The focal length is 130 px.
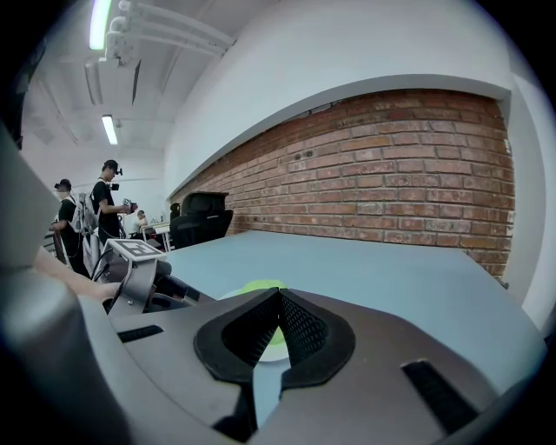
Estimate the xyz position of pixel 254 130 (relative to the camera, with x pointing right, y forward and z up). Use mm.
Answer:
(-147, 702, 568)

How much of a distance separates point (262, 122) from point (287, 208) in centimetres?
51.3

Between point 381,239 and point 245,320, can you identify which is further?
point 381,239

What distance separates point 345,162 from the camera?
1.705 ft

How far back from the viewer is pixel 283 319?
0.305 feet

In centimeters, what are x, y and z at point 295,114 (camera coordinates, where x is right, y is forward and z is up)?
(8.8, 55.9, 56.2)

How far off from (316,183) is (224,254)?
1.760 feet

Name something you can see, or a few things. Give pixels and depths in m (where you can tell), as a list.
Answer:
- brick wall [391,174]: 0.409 m
- vegetable [261,285]

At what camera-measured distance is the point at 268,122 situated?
63.3cm

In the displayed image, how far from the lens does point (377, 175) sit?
17.53 inches

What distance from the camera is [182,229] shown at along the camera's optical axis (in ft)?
2.188

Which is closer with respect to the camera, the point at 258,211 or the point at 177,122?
the point at 258,211

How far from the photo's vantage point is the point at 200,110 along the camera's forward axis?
3.657ft

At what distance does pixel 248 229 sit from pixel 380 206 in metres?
0.862

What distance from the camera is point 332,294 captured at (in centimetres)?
24.0

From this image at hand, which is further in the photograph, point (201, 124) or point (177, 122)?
point (177, 122)

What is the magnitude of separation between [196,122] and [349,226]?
1.887 metres

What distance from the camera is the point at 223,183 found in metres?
1.166
